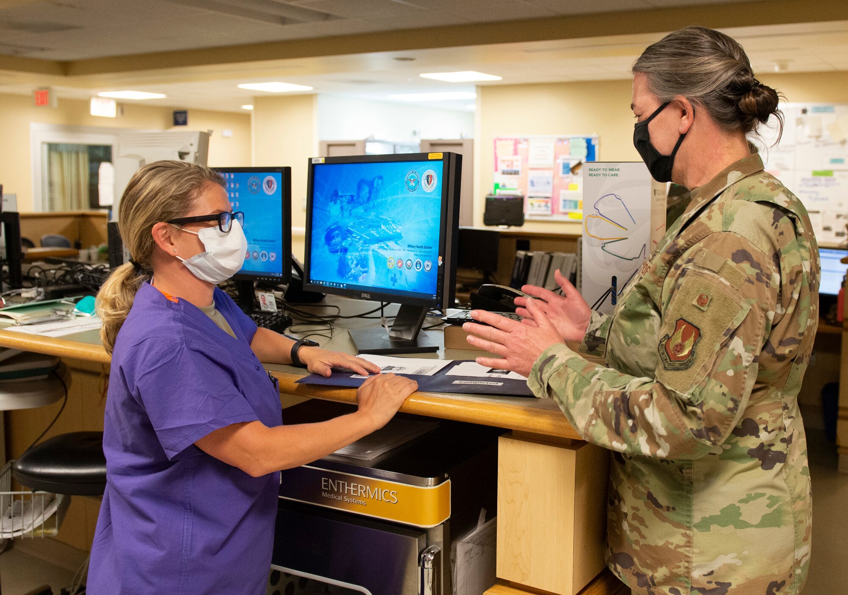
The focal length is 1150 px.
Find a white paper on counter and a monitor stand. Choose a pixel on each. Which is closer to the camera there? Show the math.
White paper on counter: pixel (407, 364), depth: about 240.2 cm
Monitor stand: pixel (397, 335), depth: about 264.5 cm
Depths: 240.2 < 264.5
Answer: white paper on counter
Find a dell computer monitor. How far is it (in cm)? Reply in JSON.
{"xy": [385, 237], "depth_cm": 262.2}
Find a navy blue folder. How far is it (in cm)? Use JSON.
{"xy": [436, 383], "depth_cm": 224.7}
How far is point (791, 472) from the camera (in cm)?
198.0
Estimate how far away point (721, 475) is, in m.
1.97
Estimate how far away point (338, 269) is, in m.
2.74
